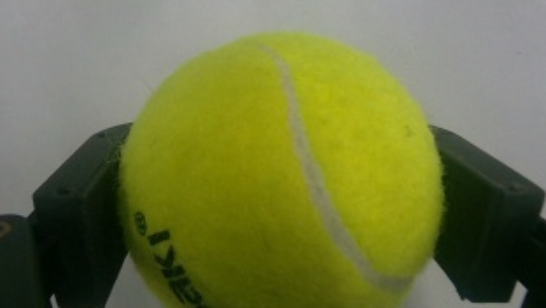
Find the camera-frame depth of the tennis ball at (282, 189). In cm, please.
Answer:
~6.0cm
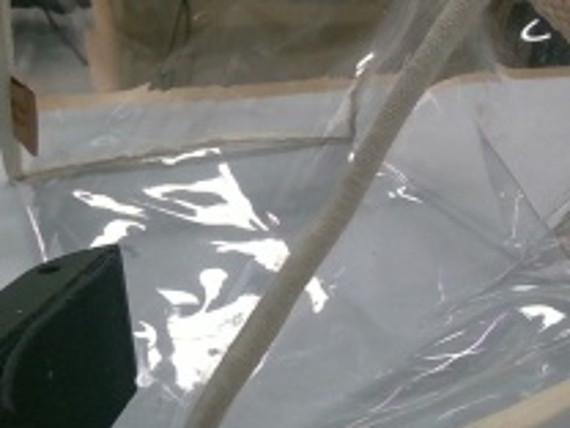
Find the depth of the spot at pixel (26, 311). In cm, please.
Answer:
~7.3cm
